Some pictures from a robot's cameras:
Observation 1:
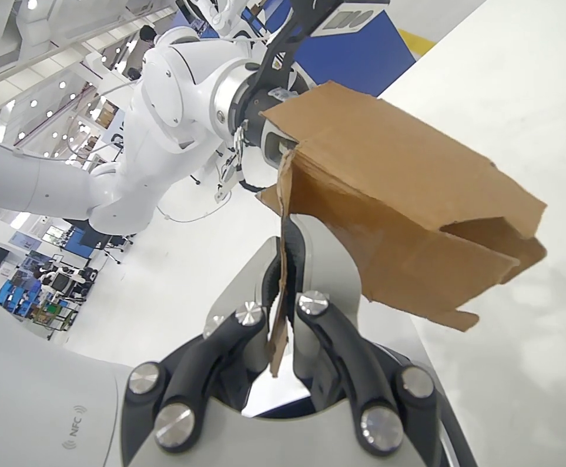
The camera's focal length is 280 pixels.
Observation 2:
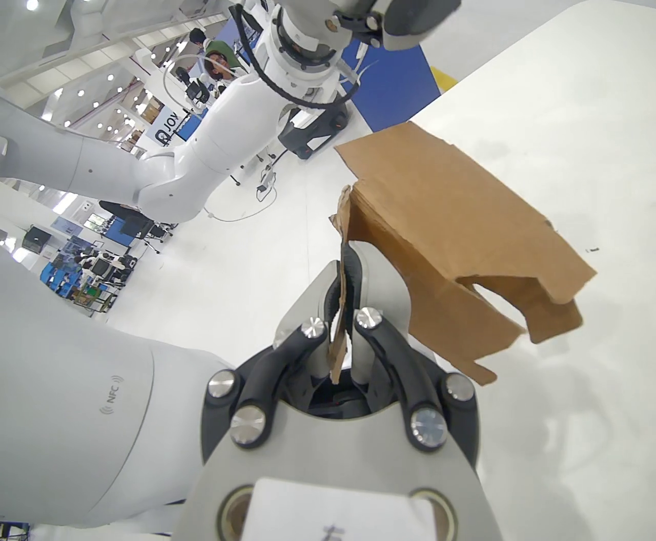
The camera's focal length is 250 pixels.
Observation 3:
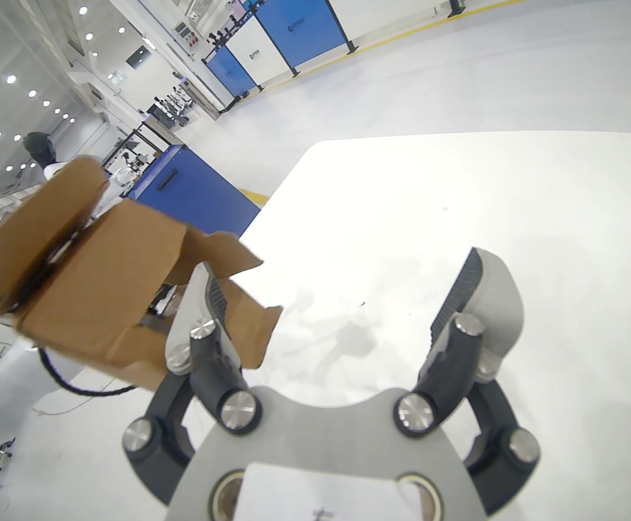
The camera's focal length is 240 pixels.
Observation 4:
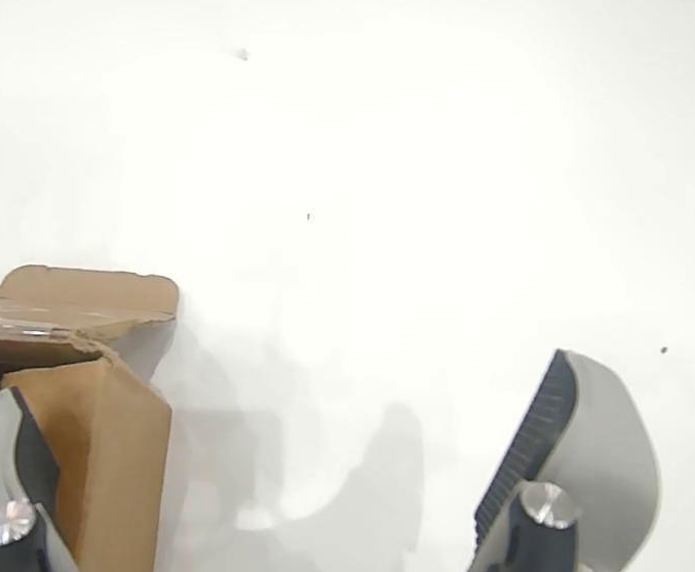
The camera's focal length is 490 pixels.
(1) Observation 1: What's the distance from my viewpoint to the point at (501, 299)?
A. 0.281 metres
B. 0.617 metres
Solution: A.
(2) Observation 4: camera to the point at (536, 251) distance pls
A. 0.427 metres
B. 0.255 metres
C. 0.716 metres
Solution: B.
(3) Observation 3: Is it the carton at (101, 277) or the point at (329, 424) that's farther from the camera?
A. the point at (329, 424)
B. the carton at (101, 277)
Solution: B.
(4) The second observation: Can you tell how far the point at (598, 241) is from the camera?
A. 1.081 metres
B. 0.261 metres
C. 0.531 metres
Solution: B.
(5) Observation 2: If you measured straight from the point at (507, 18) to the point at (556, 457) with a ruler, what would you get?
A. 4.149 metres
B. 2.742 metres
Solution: B.
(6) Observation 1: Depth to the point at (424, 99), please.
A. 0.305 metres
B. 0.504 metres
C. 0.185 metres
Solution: B.
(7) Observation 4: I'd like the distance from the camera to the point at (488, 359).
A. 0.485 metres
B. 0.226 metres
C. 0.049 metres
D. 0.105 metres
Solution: B.
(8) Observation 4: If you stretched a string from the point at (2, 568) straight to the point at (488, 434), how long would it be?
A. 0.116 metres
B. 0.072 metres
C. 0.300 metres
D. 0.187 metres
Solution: D.
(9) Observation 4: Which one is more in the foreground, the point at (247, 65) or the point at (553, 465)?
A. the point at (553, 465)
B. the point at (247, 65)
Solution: A.
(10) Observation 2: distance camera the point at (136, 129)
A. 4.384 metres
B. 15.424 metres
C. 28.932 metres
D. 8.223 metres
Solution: A.
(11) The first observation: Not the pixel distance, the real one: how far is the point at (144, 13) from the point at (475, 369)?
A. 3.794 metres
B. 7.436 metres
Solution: B.
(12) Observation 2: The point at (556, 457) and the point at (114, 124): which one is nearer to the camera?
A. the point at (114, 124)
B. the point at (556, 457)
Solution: B.
